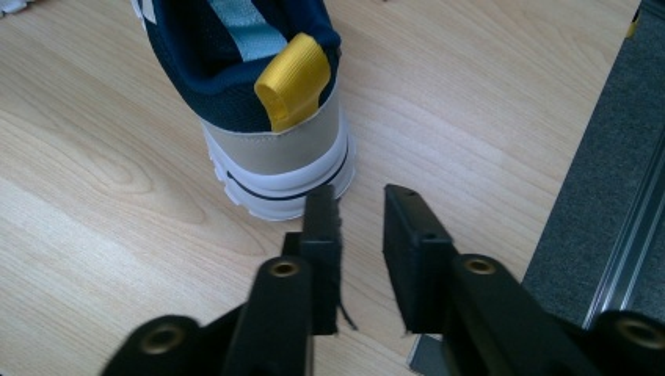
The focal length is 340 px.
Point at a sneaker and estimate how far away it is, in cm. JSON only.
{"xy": [259, 79], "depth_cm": 9.6}
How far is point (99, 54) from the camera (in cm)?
21.3
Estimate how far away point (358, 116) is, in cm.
21.8
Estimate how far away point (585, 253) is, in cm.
86.6
